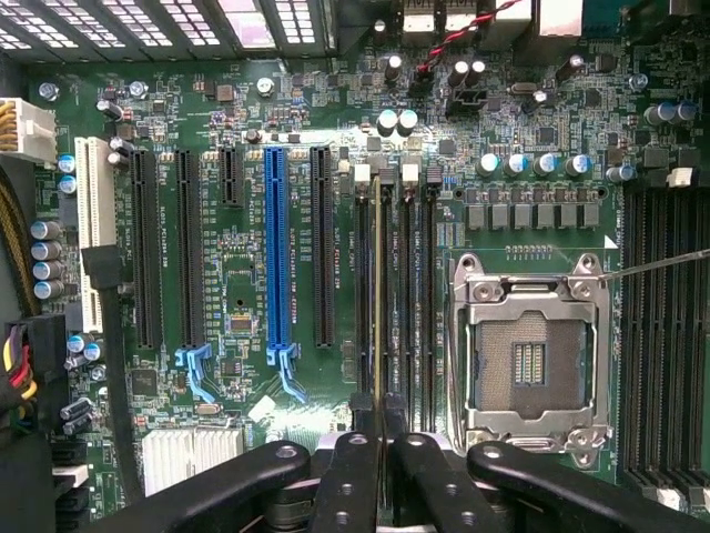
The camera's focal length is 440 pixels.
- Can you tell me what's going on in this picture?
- A black robotic gripper reaches in over a green computer circuit board with expansion slots, memory slots and a processor socket.
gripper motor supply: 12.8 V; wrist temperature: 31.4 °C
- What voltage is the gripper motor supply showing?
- The gripper motor supply is at 12.8 V.
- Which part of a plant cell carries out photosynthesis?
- The chloroplast.
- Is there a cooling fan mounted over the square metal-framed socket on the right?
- No, it's uncovered.
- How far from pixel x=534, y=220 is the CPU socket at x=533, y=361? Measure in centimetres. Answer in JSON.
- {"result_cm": 6.6}
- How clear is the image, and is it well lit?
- It's well lit and fairly sharp, with some bright glare near the top edge.
